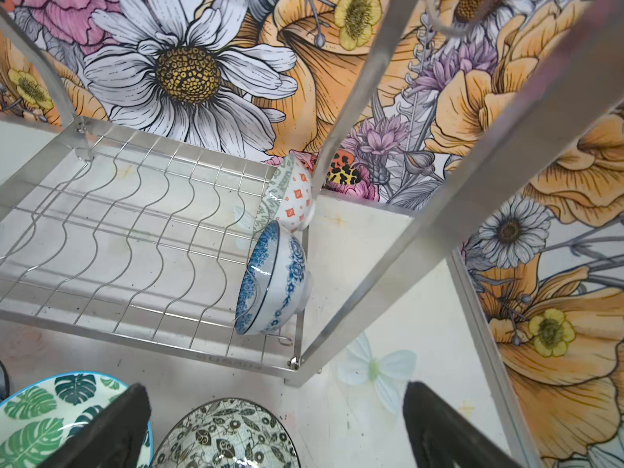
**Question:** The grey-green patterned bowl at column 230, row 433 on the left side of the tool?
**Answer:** yes

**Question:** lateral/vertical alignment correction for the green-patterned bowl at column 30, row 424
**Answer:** left: 191 millimetres, down: 120 millimetres

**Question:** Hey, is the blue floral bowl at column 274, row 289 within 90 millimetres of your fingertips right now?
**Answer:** no

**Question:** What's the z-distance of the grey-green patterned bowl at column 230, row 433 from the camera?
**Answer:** roughly 239 millimetres

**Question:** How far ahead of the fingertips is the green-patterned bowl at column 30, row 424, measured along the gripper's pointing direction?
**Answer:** roughly 65 millimetres

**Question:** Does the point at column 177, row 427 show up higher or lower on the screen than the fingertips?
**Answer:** lower

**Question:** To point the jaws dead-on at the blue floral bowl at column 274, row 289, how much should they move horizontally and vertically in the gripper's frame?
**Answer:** right: 1 millimetre, down: 45 millimetres

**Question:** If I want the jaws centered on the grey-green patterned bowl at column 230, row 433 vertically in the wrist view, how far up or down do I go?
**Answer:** down: 161 millimetres

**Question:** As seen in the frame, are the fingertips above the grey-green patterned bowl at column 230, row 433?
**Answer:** yes

